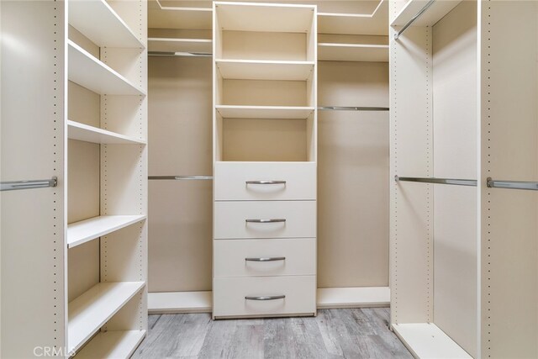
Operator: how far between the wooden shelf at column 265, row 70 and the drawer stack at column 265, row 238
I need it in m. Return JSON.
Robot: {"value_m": 1.09}
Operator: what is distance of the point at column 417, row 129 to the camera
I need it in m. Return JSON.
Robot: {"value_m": 1.79}
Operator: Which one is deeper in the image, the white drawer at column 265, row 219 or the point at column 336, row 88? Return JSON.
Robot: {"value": "point at column 336, row 88"}
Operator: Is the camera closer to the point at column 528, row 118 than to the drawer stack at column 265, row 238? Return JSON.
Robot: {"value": true}
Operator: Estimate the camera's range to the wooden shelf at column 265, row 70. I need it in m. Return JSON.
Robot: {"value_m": 2.03}
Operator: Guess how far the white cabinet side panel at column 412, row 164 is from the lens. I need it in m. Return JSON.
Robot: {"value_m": 1.79}
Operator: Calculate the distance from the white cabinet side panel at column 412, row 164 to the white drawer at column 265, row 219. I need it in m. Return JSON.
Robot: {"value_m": 0.92}
